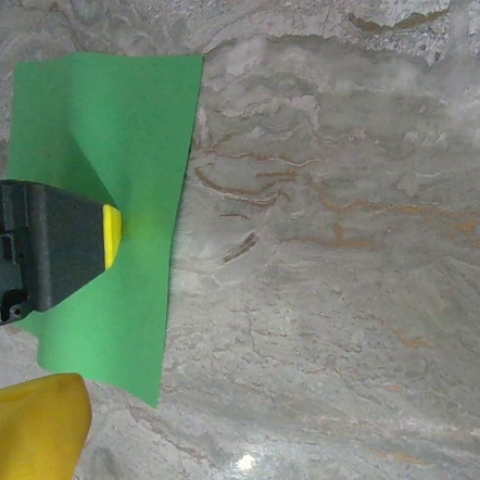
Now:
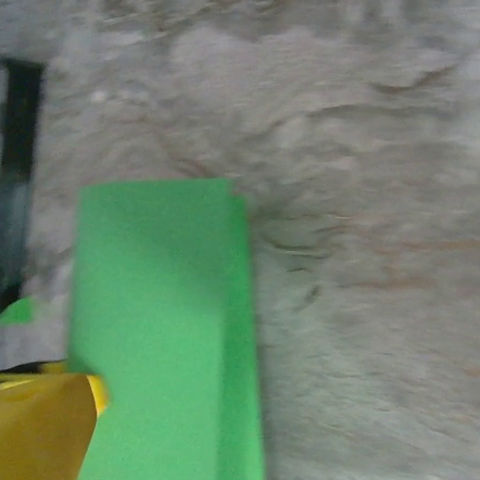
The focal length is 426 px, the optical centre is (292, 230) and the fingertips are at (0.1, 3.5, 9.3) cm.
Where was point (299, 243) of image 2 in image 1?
[238, 186]
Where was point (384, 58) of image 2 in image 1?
out of view
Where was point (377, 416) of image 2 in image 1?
[302, 378]
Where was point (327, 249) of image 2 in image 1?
[270, 196]
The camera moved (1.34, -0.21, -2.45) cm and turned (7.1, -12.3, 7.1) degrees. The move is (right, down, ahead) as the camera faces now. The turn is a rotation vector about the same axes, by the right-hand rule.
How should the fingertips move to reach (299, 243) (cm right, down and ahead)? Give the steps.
Same point in image 1: (238, 186)
Lens distortion: small
Corrected for the turn = (238, 186) rotated by (-7.1, 12.3, -7.1) degrees = (328, 240)
Parallax in x = 328 - 299 = 29 px
Pixels from centre = 328 - 292 = 36 px
Depth = (focal length * move right - pixels from centre * move ahead) / parallax = (426 * 1.34 - 36 * (-2.45)) / 29 = (570.84 - (-88.2)) / 29 = 659.04 / 29 = 22.7 cm
Right of the camera = (x - centre x) * depth / focal length = (299 - 292) * 22.7 / 426 = 0.4 cm
Down from the camera = (y - centre y) * depth / focal length = (243 - 230) * 22.7 / 426 = 0.7 cm
Offset = (right, down, depth) - fingertips = (0.4, 0.7, 22.7) - (0.1, 3.5, 9.3) = (0.3, -2.8, 13.4) cm
If I closed now, would that point be between the fingertips? no
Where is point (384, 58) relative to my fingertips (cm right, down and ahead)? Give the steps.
Same point in image 1: out of view, so can't triangulate
Depth ~ 19.7 cm
Right of the camera ~ 4.3 cm
Down from the camera ~ -8.1 cm
Offset = (right, down, depth) - fingertips = (4.3, -8.1, 19.7) - (0.1, 3.5, 9.3) = (4.2, -11.6, 10.4) cm
If I closed now, would that point be between the fingertips? no
